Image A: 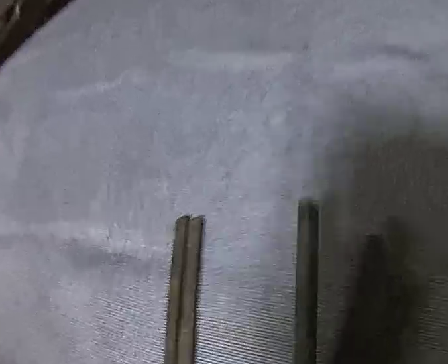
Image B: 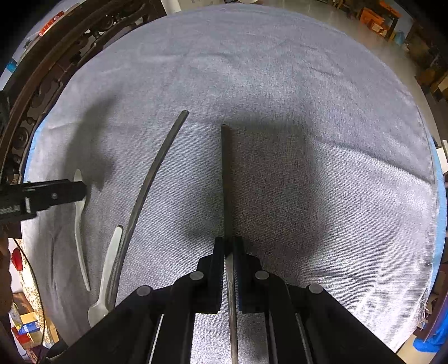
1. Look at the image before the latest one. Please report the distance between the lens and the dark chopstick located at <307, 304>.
0.18m
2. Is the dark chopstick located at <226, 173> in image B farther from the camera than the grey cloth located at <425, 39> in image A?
nope
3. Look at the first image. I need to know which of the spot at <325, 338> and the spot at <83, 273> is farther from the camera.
the spot at <83, 273>
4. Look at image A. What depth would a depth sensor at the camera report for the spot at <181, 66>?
0.30m
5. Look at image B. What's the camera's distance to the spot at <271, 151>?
0.15m
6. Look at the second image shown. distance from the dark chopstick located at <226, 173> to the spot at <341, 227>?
0.11m
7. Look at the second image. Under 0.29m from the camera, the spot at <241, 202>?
yep
